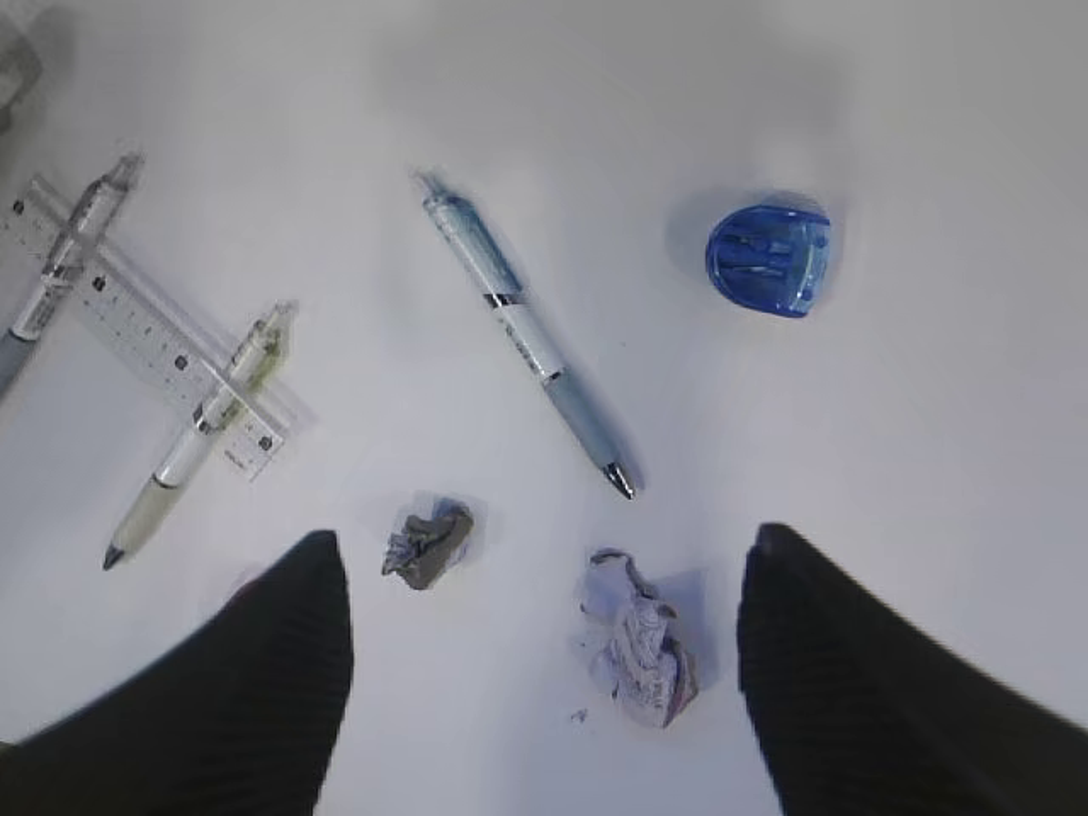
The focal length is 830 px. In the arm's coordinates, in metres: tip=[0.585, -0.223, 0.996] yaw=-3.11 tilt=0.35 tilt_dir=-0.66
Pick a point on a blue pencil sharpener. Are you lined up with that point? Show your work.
Blue pencil sharpener: pixel (769, 250)
Where the gripper would land: (673, 335)
Gap right in the image ≈ 0.033 m
Gap up in the image ≈ 0.033 m
Image right, in the arm's axes = (cos(yaw), sin(yaw)) = (cos(-3.11), sin(-3.11)) = (-1.000, -0.032)
Image up, in the arm's axes = (-sin(yaw), cos(yaw)) = (0.032, -1.000)
Move = gap right × image right + gap up × image up = 0.033 × (-1.000, -0.032) + 0.033 × (0.032, -1.000) = (-0.032, -0.034) m
Target = tip + move = (0.585, -0.223) + (-0.032, -0.034) = (0.553, -0.257) m
Length of the move = √((-0.032)² + (-0.034)²) = 0.047 m
Lined up (within 0.02 m)? 0.047 ≥ 0.02, so no
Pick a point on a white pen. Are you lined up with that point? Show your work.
White pen: pixel (259, 352)
Where the gripper would land: (673, 335)
Gap right in the image ≈ -0.168 m
Gap up in the image ≈ -0.013 m
Image right, in the arm's axes = (cos(yaw), sin(yaw)) = (cos(-3.11), sin(-3.11)) = (-1.000, -0.032)
Image up, in the arm's axes = (-sin(yaw), cos(yaw)) = (0.032, -1.000)
Move = gap right × image right + gap up × image up = -0.168 × (-1.000, -0.032) + (-0.013) × (0.032, -1.000) = (0.168, 0.018) m
Target = tip + move = (0.585, -0.223) + (0.168, 0.018) = (0.753, -0.205) m
Length of the move = √(0.168² + 0.018²) = 0.169 m
Lined up (within 0.02 m)? 0.169 ≥ 0.02, so no
